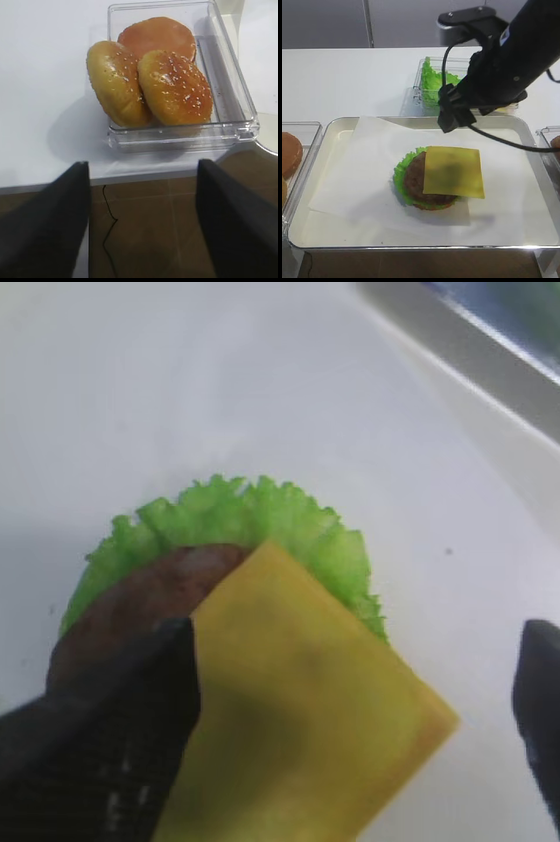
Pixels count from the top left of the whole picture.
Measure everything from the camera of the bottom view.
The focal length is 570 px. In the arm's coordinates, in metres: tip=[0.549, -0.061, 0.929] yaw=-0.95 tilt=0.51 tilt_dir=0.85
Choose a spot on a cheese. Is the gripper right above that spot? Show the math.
Cheese: pixel (298, 714)
Spot straight below the gripper: (376, 647)
Gap right in the image ≈ -0.023 m
Gap up in the image ≈ -0.020 m
Image right, in the arm's axes = (cos(yaw), sin(yaw)) = (cos(-0.95), sin(-0.95)) = (0.582, -0.813)
Image up, in the arm's axes = (-sin(yaw), cos(yaw)) = (0.813, 0.582)
Move = gap right × image right + gap up × image up = -0.023 × (0.582, -0.813) + (-0.020) × (0.813, 0.582) = (-0.030, 0.007) m
Goal = tip + move = (0.549, -0.061) + (-0.030, 0.007) = (0.519, -0.054) m
Distance to move = √((-0.030)² + 0.007²) = 0.031 m
Lined up (within 0.02 m)? 0.031 ≥ 0.02, so no
